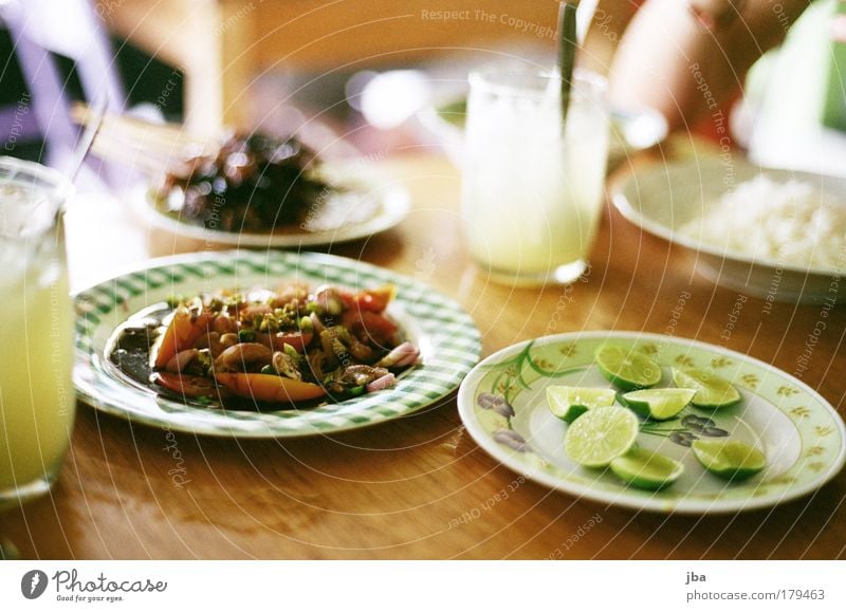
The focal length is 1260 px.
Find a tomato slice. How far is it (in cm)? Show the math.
Location: (270, 387)
Opposite edges: (215, 377), (325, 394)
Apparent span = √((325 − 215)² + (394 − 377)²) = 111 px
Real span ≈ 5.7 cm
Depth = focal length × real span / apparent span = 1260 × 5.7 / 111 = 64.7 cm
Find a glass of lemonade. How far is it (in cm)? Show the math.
Location: (533, 174)
Opposite edges: (529, 284), (537, 73)
Apparent span = √((537 − 529)² + (284 − 73)²) = 211 px
Real span ≈ 13.8 cm
Depth = focal length × real span / apparent span = 1260 × 13.8 / 211 = 82.4 cm
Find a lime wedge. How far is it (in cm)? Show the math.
Location: (658, 402)
Opposite edges: (621, 403), (693, 397)
Apparent span = √((693 − 621)² + (403 − 397)²) = 72 px
Real span ≈ 3.7 cm
Depth = focal length × real span / apparent span = 1260 × 3.7 / 72 = 64.8 cm
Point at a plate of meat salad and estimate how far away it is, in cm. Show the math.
Location: (268, 344)
Opposite edges: (77, 344), (480, 347)
Apparent span = √((480 − 77)² + (347 − 344)²) = 403 px
Real span ≈ 21.8 cm
Depth = focal length × real span / apparent span = 1260 × 21.8 / 403 = 68.2 cm
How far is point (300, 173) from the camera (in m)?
0.939
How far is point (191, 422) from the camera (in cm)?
60.7
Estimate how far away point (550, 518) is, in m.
0.599
